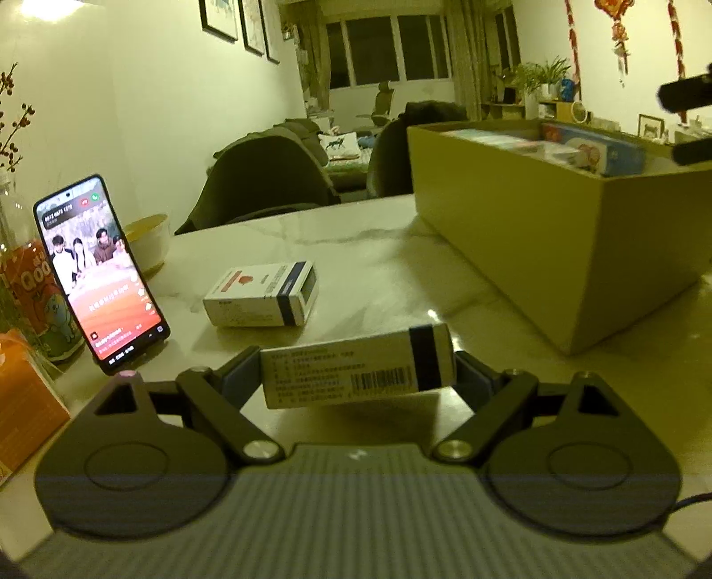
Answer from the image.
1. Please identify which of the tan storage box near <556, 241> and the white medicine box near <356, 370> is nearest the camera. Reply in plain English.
The closer one is the white medicine box.
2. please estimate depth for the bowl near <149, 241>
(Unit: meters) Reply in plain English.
The camera is 0.361 m from the bowl near <149, 241>.
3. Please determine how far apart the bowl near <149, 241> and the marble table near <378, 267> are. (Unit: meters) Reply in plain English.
Around 0.291 m.
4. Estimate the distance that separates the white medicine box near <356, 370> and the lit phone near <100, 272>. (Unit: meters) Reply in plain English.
~0.229 m
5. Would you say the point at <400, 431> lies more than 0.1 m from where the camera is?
yes
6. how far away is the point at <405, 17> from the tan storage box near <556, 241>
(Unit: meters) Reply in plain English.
About 5.046 m apart.
